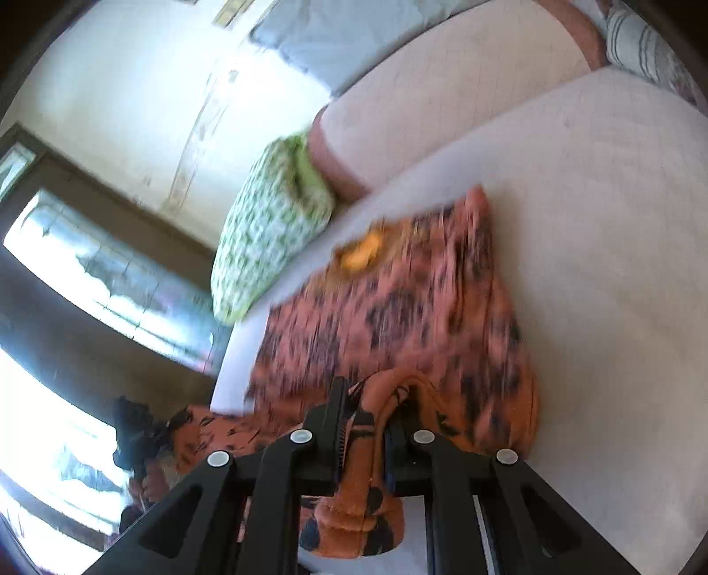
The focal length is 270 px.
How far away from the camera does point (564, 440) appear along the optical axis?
0.126 m

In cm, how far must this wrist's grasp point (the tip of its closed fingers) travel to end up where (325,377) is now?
20.3

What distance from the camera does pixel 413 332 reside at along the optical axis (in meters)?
0.252

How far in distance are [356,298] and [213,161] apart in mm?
962

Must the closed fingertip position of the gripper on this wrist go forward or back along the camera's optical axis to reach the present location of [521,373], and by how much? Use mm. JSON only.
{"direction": "forward", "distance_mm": 31}

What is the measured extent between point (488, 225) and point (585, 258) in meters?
0.110

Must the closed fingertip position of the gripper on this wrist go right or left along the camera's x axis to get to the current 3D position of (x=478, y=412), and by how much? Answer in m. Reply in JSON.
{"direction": "right", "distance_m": 0.083}

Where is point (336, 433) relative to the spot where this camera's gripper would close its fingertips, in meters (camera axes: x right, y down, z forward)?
(-0.008, 0.004, -0.046)

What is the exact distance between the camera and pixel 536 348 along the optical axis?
0.176m

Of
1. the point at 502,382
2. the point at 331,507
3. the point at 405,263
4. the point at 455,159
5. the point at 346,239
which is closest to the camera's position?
the point at 331,507

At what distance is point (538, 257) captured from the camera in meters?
0.206

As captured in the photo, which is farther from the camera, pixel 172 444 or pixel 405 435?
pixel 172 444

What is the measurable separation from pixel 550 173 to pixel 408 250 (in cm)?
20.5

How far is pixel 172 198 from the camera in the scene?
3.381ft

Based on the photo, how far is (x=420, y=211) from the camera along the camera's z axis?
38.1 cm

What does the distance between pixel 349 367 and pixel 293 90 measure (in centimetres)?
81.7

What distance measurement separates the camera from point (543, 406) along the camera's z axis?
0.152 meters

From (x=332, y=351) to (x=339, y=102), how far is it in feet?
1.847

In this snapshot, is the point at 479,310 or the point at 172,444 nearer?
the point at 479,310

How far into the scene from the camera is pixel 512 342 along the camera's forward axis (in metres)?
0.180

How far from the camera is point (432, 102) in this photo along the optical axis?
1.273 feet

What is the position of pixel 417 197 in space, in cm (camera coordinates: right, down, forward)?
(9.5, -18.2, 40.5)

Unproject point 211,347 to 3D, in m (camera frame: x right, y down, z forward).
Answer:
(-0.661, 0.166, 1.090)

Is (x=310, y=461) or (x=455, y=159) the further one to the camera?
(x=455, y=159)

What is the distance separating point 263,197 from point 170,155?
2.459 feet

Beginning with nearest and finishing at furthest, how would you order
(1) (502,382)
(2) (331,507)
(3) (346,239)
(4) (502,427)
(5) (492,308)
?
(2) (331,507)
(4) (502,427)
(1) (502,382)
(5) (492,308)
(3) (346,239)

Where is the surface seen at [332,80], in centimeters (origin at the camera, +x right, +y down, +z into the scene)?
(-6.3, -55.9, 48.4)
